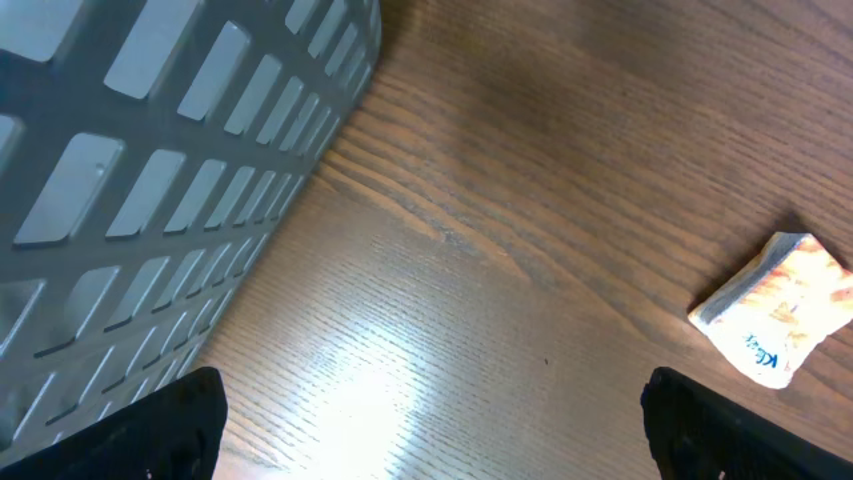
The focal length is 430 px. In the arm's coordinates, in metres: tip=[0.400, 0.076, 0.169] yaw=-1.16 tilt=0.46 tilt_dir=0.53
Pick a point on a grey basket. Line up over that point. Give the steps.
Grey basket: pixel (179, 99)
Spot straight below the gripper: (444, 293)
Offset right in the image ≈ -0.061 m
Offset up in the image ≈ 0.067 m
Image right, in the arm's axes = (cos(yaw), sin(yaw)) = (cos(-1.16), sin(-1.16)) = (0.399, -0.917)
Image up, in the arm's axes = (-sin(yaw), cos(yaw)) = (0.917, 0.399)
Move = offset right * image right + offset up * image up = -0.061 * (0.399, -0.917) + 0.067 * (0.917, 0.399) = (0.037, 0.083) m
New position = tip + move = (0.400, 0.076) + (0.037, 0.083) = (0.437, 0.159) m
Length of the move = sqrt(0.037^2 + 0.083^2) = 0.091 m
Already lined up (within 0.02 m)? 0.091 >= 0.02, so no
